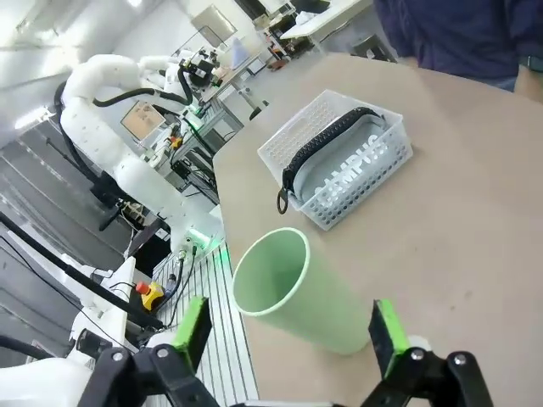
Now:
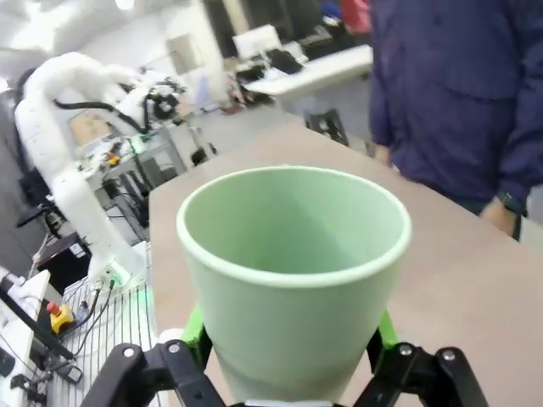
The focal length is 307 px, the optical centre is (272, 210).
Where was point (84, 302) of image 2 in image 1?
[172, 275]
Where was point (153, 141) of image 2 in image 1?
[208, 114]
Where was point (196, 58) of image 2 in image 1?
[226, 25]
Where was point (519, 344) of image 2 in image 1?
out of view
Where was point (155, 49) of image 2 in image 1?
[184, 31]
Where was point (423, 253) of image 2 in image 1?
[479, 141]
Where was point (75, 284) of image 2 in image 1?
[162, 261]
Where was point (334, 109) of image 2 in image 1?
[374, 35]
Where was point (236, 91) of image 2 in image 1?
[276, 46]
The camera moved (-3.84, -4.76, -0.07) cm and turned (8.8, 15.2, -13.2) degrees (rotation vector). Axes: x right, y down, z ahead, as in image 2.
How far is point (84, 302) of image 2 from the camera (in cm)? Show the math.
In image 1: (172, 275)
Lens distortion: too large to triangulate
Depth ≈ 84.5 cm
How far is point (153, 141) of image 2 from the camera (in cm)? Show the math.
In image 1: (208, 114)
Lens distortion: too large to triangulate
Depth ≈ 224.9 cm
